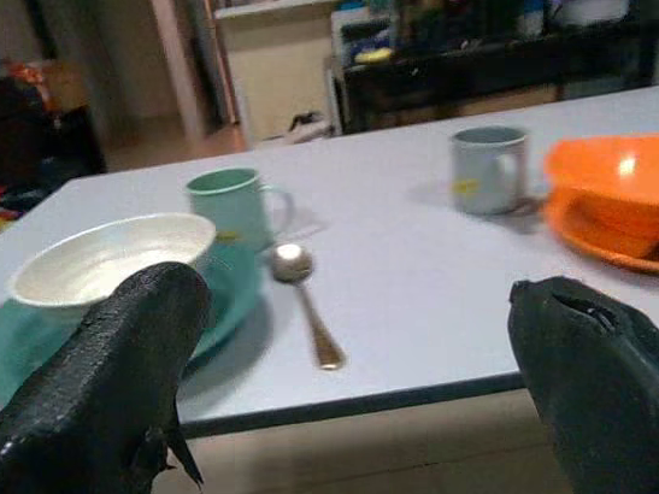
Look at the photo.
depth difference (point (83, 256) farther than point (5, 421))	37 cm
farther from viewpoint point (27, 265) vs point (494, 169)	Point (494, 169)
distant one of point (45, 339), point (100, 343)	Point (45, 339)
direct distance point (162, 230)–point (27, 265)	11 cm
